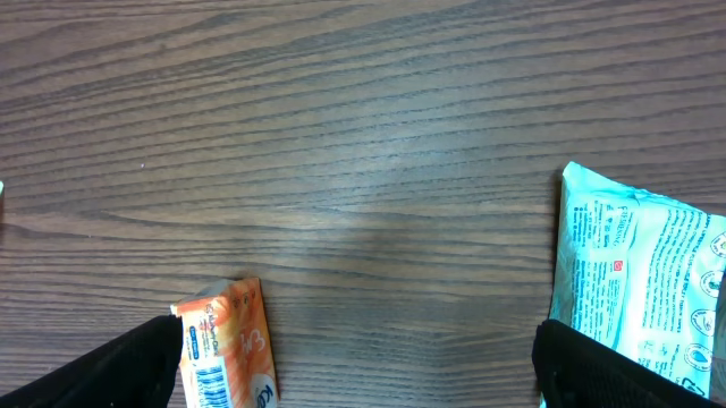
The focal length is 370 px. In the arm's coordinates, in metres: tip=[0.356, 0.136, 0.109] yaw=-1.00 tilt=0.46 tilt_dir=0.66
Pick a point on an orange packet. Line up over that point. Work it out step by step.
Orange packet: at (225, 364)
Going straight down, the gripper lands at: (369, 268)
Gap right in the picture ≈ -0.063 m
Gap up in the picture ≈ -0.037 m
Picture right, in the arm's axes = (cos(yaw), sin(yaw)) = (cos(-1.00), sin(-1.00)) = (0.540, -0.841)
Picture up, in the arm's axes = (-sin(yaw), cos(yaw)) = (0.841, 0.540)
Move = gap right × picture right + gap up × picture up = -0.063 × (0.540, -0.841) + (-0.037) × (0.841, 0.540) = (-0.065, 0.033) m
New position = tip + move = (0.356, 0.136) + (-0.065, 0.033) = (0.291, 0.169) m
Distance to move = √((-0.065)² + 0.033²) = 0.073 m
Lined up already (within 0.02 m)? 0.073 ≥ 0.02, so no
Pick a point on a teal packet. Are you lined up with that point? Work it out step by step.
Teal packet: at (641, 247)
Going straight down, the gripper lands at: (369, 268)
Gap right in the picture ≈ 0.131 m
Gap up in the picture ≈ 0.017 m
Picture right, in the arm's axes = (cos(yaw), sin(yaw)) = (cos(-1.00), sin(-1.00)) = (0.540, -0.841)
Picture up, in the arm's axes = (-sin(yaw), cos(yaw)) = (0.841, 0.540)
Move = gap right × picture right + gap up × picture up = 0.131 × (0.540, -0.841) + 0.017 × (0.841, 0.540) = (0.085, -0.101) m
New position = tip + move = (0.356, 0.136) + (0.085, -0.101) = (0.441, 0.035) m
Distance to move = √(0.085² + (-0.101)²) = 0.132 m
Lined up (within 0.02 m)? 0.132 ≥ 0.02, so no
